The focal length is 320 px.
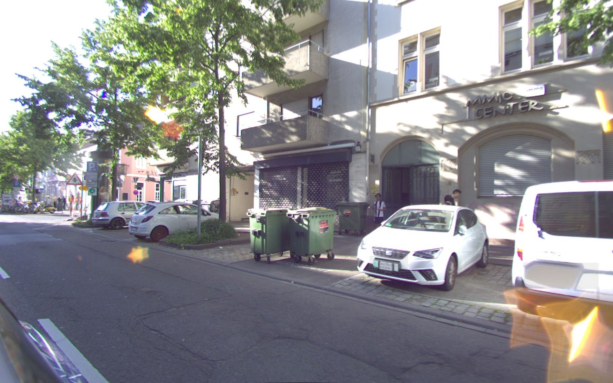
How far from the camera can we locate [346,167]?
1399cm

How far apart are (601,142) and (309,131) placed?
943cm

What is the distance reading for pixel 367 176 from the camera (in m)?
13.3

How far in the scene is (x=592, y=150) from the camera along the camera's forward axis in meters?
8.82

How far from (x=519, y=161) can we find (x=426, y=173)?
2915 millimetres

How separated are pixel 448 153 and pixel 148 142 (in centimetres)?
1534

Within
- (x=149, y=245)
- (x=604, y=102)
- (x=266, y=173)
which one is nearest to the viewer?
(x=604, y=102)

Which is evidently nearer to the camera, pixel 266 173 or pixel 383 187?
pixel 383 187

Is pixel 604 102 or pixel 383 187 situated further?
pixel 383 187

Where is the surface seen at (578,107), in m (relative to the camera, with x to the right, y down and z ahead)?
(7.84, -2.30, 9.02)

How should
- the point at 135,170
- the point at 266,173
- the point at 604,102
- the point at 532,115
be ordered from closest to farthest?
1. the point at 604,102
2. the point at 532,115
3. the point at 266,173
4. the point at 135,170

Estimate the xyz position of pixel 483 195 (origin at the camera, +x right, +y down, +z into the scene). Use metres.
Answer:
(6.24, 0.17, 10.92)

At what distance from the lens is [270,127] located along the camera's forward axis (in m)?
15.2

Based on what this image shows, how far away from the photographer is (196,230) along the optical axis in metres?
10.6

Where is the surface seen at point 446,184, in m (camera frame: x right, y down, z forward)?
(5.14, -0.21, 11.34)

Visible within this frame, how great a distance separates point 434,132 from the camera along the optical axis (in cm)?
1164

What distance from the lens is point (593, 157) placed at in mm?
8825

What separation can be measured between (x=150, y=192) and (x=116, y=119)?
2603 centimetres

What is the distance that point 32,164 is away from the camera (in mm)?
32854

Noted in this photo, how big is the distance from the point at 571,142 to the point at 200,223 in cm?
1265

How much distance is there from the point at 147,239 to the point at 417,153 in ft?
34.5

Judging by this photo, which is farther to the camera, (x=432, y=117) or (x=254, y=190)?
(x=254, y=190)

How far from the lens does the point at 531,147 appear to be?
1007 centimetres
